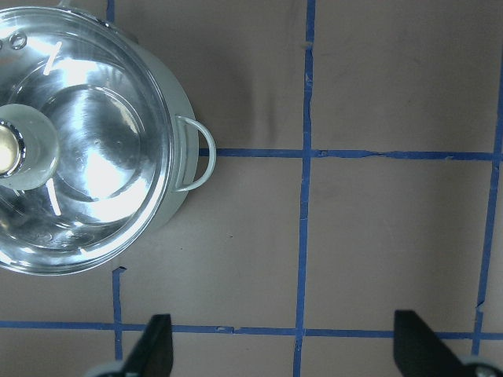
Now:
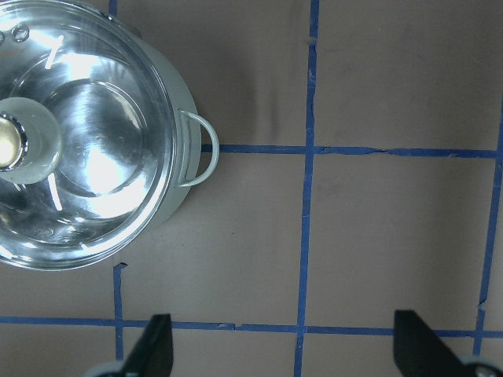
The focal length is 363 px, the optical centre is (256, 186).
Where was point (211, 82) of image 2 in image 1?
[209, 87]
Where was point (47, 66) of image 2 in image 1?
[45, 72]
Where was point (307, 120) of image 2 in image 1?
[304, 124]
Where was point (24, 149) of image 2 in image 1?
[22, 155]
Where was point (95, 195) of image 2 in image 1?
[93, 199]
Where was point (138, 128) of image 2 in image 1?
[136, 133]
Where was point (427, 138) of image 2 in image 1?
[423, 141]
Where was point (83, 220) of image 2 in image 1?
[82, 224]
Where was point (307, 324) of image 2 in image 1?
[306, 327]
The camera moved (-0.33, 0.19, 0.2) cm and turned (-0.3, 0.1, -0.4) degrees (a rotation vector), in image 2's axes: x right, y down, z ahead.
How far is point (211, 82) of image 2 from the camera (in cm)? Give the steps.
Same point in image 1: (209, 87)
Lens distortion: small
Corrected for the turn = (209, 87) rotated by (0.3, -0.1, 0.4) degrees = (209, 85)
Shift in y = 85 − 82 = 3 px, too small to triangulate
Depth ≈ 44.3 cm
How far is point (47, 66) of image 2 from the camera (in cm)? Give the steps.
Same point in image 1: (45, 72)
Lens distortion: small
Corrected for the turn = (45, 72) rotated by (0.3, -0.1, 0.4) degrees = (45, 68)
Shift in x = 45 − 47 = -2 px, too small to triangulate
Depth ≈ 37.1 cm
